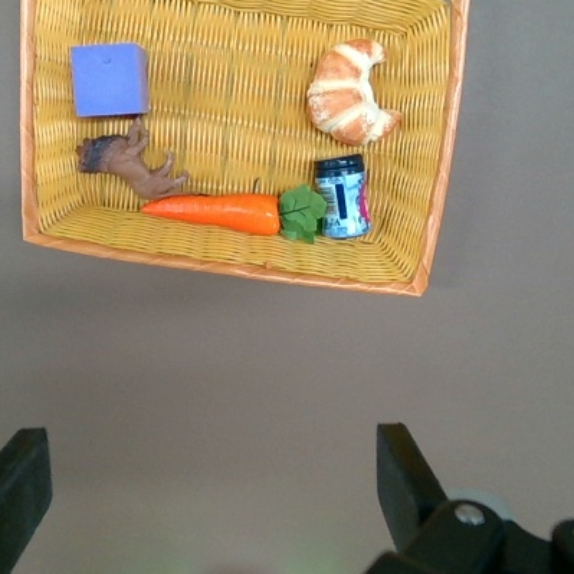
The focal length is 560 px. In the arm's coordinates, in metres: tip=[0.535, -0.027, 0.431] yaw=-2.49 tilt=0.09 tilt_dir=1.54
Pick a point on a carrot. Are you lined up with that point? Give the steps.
Carrot: pixel (251, 213)
Where the gripper would land: (260, 218)
Gap right in the picture ~ -0.008 m
Gap up in the picture ~ 0.004 m
Picture right, in the arm's axes = (cos(yaw), sin(yaw)) = (cos(-2.49), sin(-2.49)) = (-0.795, -0.606)
Picture up, in the arm's axes = (-sin(yaw), cos(yaw)) = (0.606, -0.795)
Move = gap right * picture right + gap up * picture up = -0.008 * (-0.795, -0.606) + 0.004 * (0.606, -0.795) = (0.009, 0.002) m
Goal = tip + move = (0.535, -0.027) + (0.009, 0.002) = (0.544, -0.025) m
Distance to move = sqrt(0.009**2 + 0.002**2) = 0.009 m
Lined up (within 0.02 m)? 0.009 < 0.02, so yes
